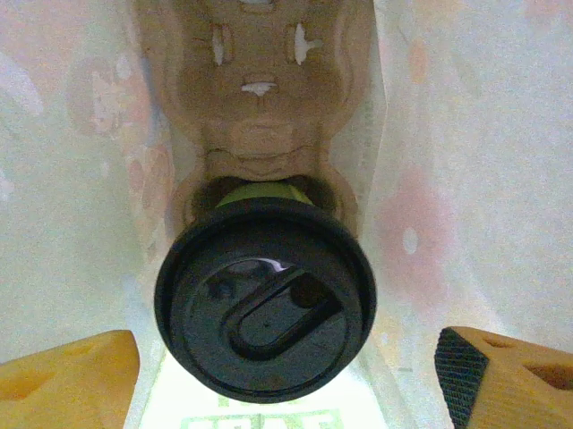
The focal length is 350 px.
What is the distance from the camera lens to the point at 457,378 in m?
0.083

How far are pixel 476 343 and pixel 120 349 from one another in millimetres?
83

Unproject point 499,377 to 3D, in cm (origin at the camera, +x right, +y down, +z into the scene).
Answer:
(4.2, 3.1, 6.7)

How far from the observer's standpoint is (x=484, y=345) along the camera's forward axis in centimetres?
7.6

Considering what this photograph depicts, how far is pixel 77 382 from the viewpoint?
68 mm

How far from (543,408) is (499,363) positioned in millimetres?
12

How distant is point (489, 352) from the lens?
7.3cm

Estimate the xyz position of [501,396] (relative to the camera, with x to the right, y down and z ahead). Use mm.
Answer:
(42, 35, 67)

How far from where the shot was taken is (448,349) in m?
0.087

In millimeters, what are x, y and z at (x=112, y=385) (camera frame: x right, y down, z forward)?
(-40, 40, 81)

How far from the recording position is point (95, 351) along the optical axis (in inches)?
3.00

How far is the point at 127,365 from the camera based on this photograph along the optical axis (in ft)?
0.292

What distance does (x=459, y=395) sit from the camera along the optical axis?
8.2cm

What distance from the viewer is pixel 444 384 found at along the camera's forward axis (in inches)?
3.53
